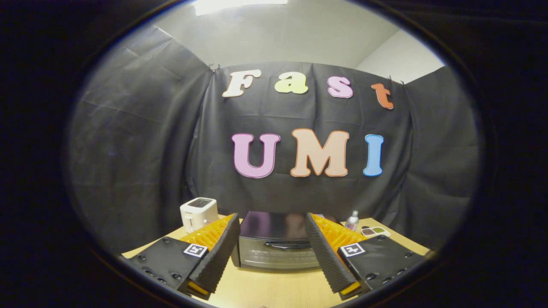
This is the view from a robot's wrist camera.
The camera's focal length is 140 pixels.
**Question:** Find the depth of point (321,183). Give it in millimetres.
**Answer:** About 773 mm

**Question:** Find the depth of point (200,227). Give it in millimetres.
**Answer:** About 473 mm

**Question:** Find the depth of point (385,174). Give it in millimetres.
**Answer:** About 721 mm

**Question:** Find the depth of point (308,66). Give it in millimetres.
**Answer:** About 848 mm

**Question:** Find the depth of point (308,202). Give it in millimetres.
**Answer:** About 776 mm

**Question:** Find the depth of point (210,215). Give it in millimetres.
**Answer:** About 557 mm

